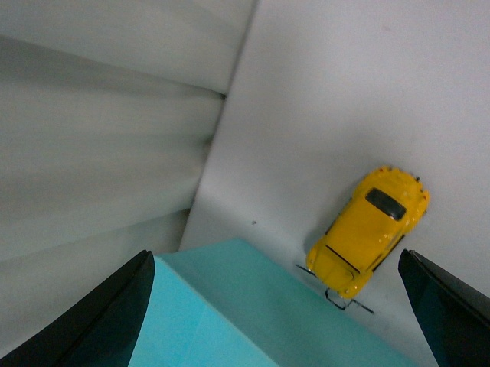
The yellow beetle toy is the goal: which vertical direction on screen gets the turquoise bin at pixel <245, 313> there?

up

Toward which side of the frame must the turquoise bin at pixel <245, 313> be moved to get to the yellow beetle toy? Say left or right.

right

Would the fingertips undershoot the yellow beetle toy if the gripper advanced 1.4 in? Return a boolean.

true

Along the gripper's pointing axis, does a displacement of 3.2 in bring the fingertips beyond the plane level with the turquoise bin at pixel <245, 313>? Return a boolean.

true

